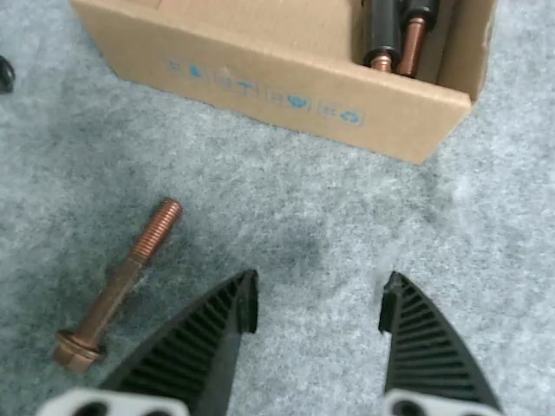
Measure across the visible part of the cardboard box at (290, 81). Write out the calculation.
Real span ≈ 14.9 cm
Edges: (136, 81), (482, 81)
Span in the image = 482 − 136 = 346 px
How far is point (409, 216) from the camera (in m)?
0.17
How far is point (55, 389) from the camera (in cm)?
14.9
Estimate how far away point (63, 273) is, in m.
0.16
